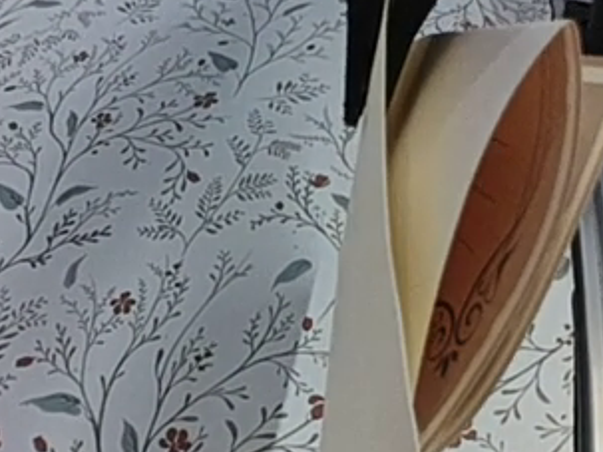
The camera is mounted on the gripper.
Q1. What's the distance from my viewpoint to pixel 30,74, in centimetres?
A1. Close to 50.3 centimetres.

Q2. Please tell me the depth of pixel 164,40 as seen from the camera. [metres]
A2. Roughly 0.534 metres.

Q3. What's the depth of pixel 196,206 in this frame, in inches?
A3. Looks like 16.0 inches.

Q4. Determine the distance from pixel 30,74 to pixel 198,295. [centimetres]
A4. It's about 26.4 centimetres.

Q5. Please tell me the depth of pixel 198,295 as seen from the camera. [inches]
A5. About 14.2 inches.

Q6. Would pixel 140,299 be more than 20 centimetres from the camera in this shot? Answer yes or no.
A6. Yes.

